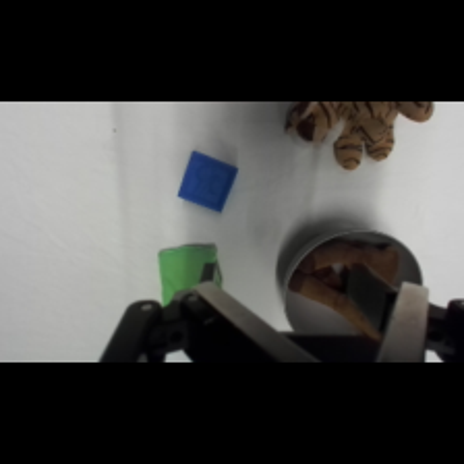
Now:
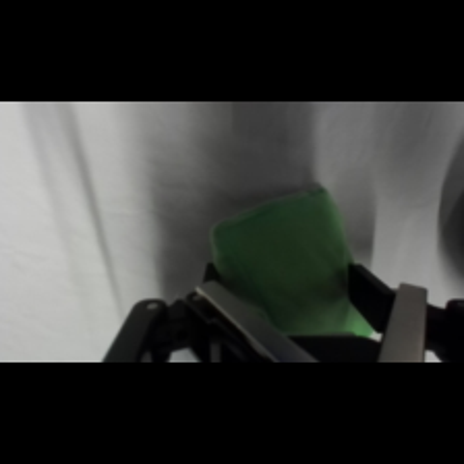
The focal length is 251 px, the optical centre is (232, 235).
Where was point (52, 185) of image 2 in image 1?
[95, 228]
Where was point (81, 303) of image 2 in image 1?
[97, 284]
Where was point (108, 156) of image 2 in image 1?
[123, 220]
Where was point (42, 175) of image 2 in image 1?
[91, 223]
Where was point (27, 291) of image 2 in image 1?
[73, 274]
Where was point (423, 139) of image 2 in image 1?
[266, 232]
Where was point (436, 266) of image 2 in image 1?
[273, 290]
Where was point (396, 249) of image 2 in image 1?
[253, 280]
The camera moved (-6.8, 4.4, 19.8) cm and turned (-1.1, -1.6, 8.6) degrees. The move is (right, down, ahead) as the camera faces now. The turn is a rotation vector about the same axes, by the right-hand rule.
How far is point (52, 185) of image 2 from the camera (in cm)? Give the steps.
Same point in image 1: (95, 228)
Lens distortion: small
Corrected for the turn = (95, 228) rotated by (1.1, 1.6, -8.6) degrees = (104, 243)
Parallax in y = 243 - 185 = 58 px
Pixels from centre = 243 - 235 = 8 px
Depth = (focal length * move down - pixels from centre * move ahead) / parallax = (251 * 4.4 - 8 * 19.8) / 58 = (1104.4 - 158.4) / 58 = 946 / 58 = 16.3 cm
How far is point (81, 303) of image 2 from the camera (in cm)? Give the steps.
Same point in image 1: (97, 284)
Lens distortion: small
Corrected for the turn = (97, 284) rotated by (1.1, 1.6, -8.6) degrees = (115, 297)
Parallax in x = 115 - 81 = 34 px
Pixels from centre = 115 - 232 = -117 px
Depth = (focal length * move right - pixels from centre * move ahead) / parallax = (251 * (-6.8) - (-117) * 19.8) / 34 = (-1706.8 - (-2316.6)) / 34 = 609.8 / 34 = 17.9 cm
